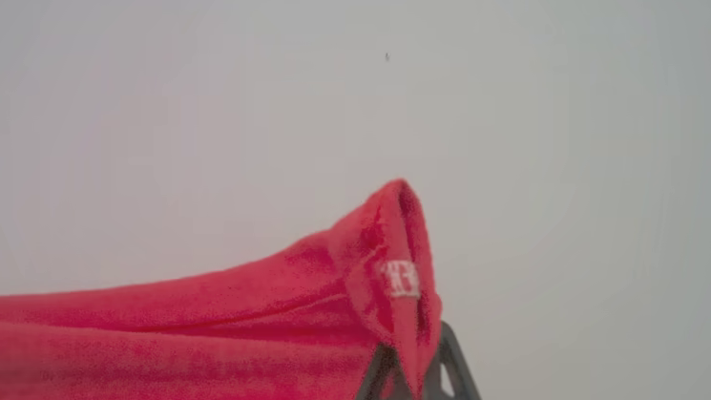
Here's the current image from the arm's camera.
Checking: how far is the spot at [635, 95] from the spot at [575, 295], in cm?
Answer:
Around 15.2 cm, point to point.
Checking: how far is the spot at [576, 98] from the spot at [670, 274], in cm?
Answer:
Around 13.3 cm, point to point.
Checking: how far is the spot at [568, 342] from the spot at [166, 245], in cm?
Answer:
Around 25.8 cm, point to point.
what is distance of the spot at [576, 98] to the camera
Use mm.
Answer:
Around 320 mm.
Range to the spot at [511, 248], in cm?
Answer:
Depth: 26.2 cm.
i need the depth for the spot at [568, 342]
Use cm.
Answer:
That's 27.2 cm.
